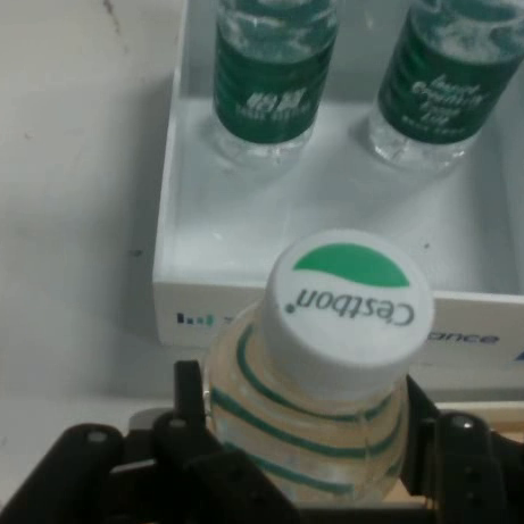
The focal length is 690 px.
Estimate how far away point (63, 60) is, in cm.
46.2
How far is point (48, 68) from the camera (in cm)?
45.9
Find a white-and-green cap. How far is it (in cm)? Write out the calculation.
Pixel: (348, 301)
Edge pixels: (300, 385), (387, 242)
Size in pixels = √((387 − 300)² + (385 − 242)²) = 167 px
Actual size ≈ 3.6 cm
Distance = focal length × actual size ÷ size in pixels = 690 × 3.6 ÷ 167 = 14.9 cm
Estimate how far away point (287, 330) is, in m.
0.132
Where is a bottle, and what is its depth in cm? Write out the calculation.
Pixel: (459, 53)
Edge pixels: (393, 55), (499, 94)
Size in pixels = √((499 − 393)² + (94 − 55)²) = 113 px
Actual size ≈ 5.5 cm
Distance = focal length × actual size ÷ size in pixels = 690 × 5.5 ÷ 113 = 33.6 cm
